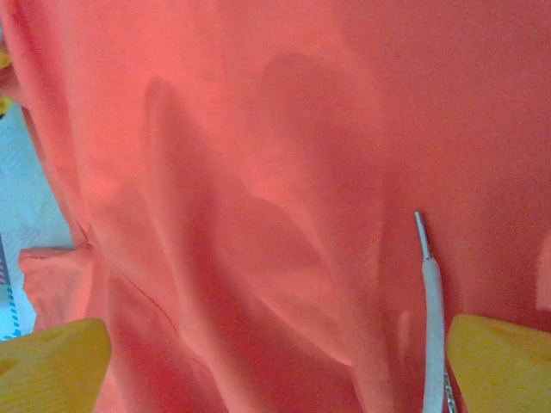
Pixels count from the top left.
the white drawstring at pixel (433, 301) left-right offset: Right: 6 cm
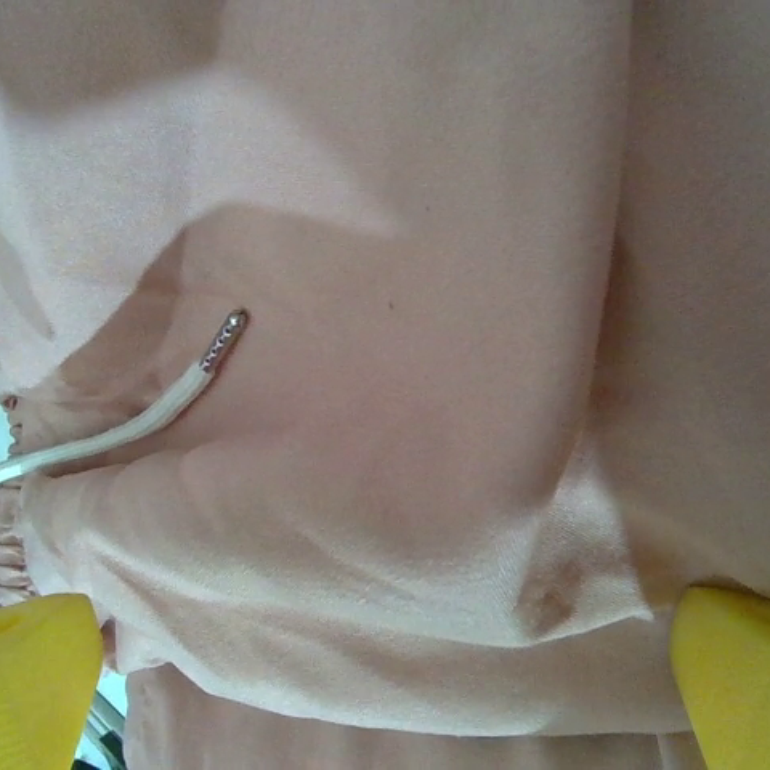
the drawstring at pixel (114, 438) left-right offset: Left: 6 cm
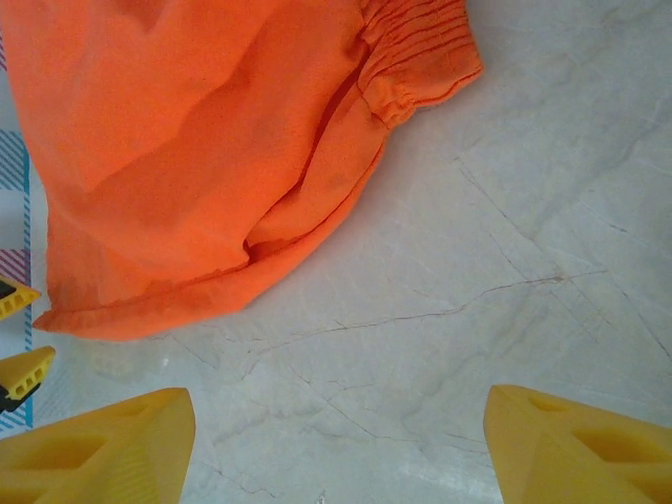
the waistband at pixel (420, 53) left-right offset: Right: 3 cm
